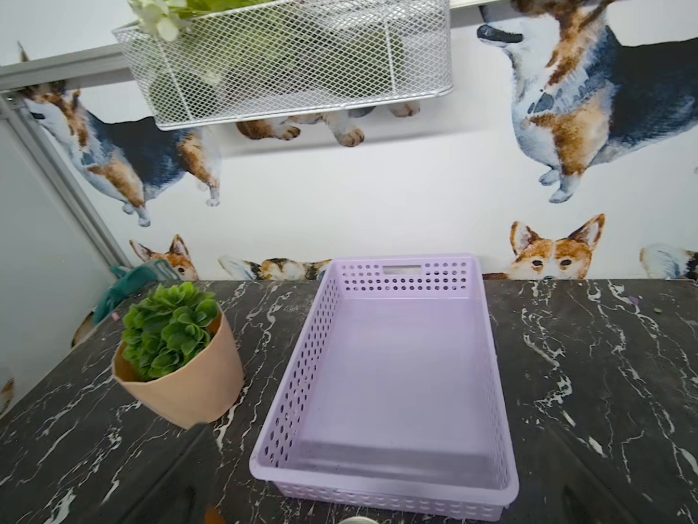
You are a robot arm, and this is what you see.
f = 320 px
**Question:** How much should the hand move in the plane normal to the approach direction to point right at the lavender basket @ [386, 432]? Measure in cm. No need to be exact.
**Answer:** 1 cm to the right, 28 cm down

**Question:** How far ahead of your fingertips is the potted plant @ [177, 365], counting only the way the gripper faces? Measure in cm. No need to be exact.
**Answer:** 24 cm

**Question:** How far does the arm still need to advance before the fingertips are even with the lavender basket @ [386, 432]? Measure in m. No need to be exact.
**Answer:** 0.21 m

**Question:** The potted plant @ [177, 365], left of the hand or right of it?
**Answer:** left

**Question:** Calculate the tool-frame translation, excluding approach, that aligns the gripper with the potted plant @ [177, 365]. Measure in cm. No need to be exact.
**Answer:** 25 cm to the left, 21 cm down

